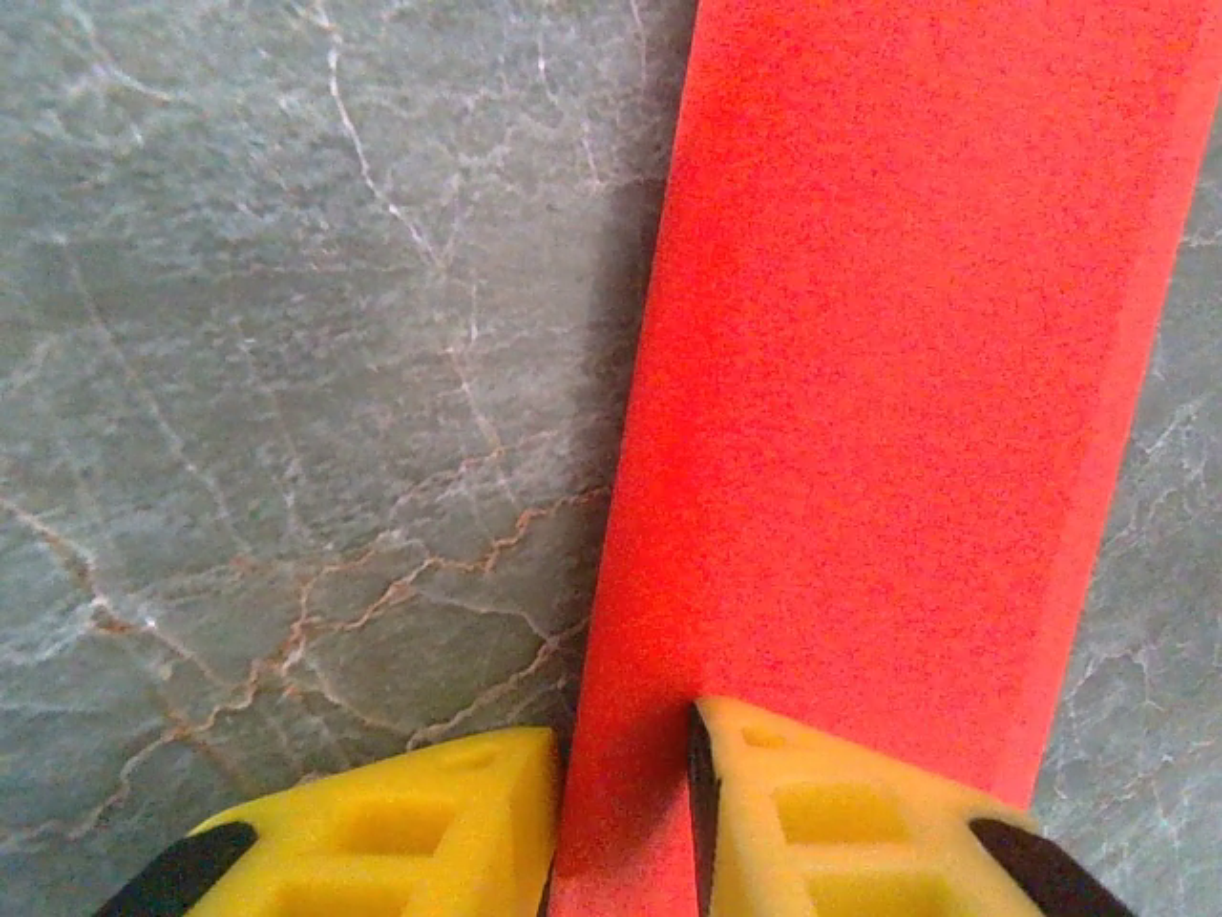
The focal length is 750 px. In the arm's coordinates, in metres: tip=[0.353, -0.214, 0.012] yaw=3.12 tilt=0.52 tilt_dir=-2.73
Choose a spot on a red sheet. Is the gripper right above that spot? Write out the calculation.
Red sheet: pixel (927, 199)
Where the gripper would land: (611, 738)
Offset right in the picture ≈ 0.044 m
Offset up in the picture ≈ 0.064 m
Picture right, in the arm's axes = (cos(yaw), sin(yaw)) = (cos(3.12), sin(3.12)) = (-1.000, 0.022)
Picture up, in the arm's axes = (-sin(yaw), cos(yaw)) = (-0.022, -1.000)
Move = offset right * picture right + offset up * picture up = 0.044 * (-1.000, 0.022) + 0.064 * (-0.022, -1.000) = (-0.045, -0.063) m
Goal = tip + move = (0.353, -0.214) + (-0.045, -0.063) = (0.308, -0.277) m
Length of the move = sqrt((-0.045)^2 + (-0.063)^2) = 0.077 m
Lined up (within 0.02 m)? 0.077 >= 0.02, so no
